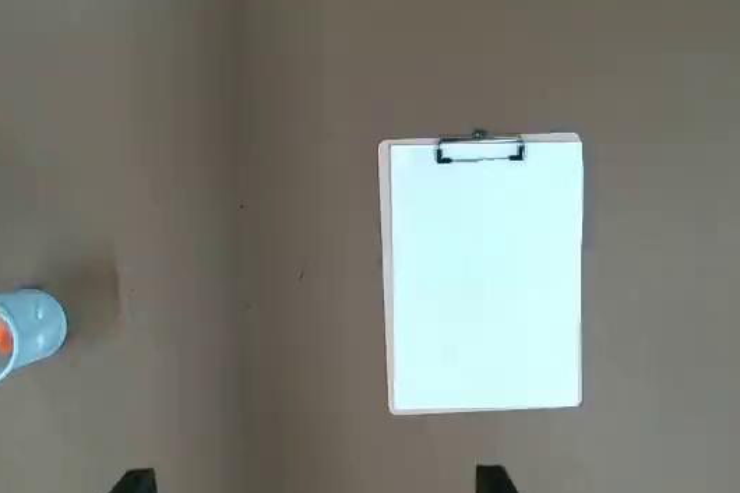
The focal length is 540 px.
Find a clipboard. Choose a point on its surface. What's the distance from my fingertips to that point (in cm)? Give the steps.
Where the fingertips would meet: at (321, 469), depth ≈ 15.6 cm
Clipboard: at (481, 208), depth ≈ 59.7 cm
Forward = object depth - fingertip depth = 59.7 - 15.6 = 44.1 cm
Right of the fingertips ≈ 15.2 cm
Down from the fingertips ≈ -13.4 cm
Total distance = sqrt(forward^2 + right^2 + down^2) = sqrt(44.1^2 + 15.2^2 + (-13.4)^2) = 48.5 cm
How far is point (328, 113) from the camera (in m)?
0.59
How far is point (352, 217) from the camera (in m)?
0.60
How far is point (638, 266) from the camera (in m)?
0.60
